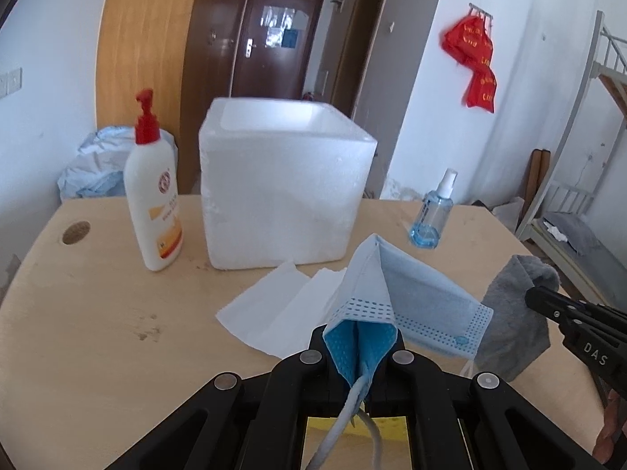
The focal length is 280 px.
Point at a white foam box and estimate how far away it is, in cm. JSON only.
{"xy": [282, 189], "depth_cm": 25.5}
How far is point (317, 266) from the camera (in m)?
0.337
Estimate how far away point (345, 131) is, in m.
0.298
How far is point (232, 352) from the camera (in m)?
0.215
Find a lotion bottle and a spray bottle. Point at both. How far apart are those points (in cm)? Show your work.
Lotion bottle: pixel (152, 189), depth ≈ 21.4 cm
Spray bottle: pixel (433, 212), depth ≈ 39.3 cm
Difference in the image plane ≈ 31.5 cm
Depth difference = 39.3 - 21.4 = 17.9 cm
Total distance = √(difference in the image plane² + depth difference²) = √(31.5² + 17.9²) = 36.2 cm
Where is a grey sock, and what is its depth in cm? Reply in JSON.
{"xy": [518, 319], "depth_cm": 19.4}
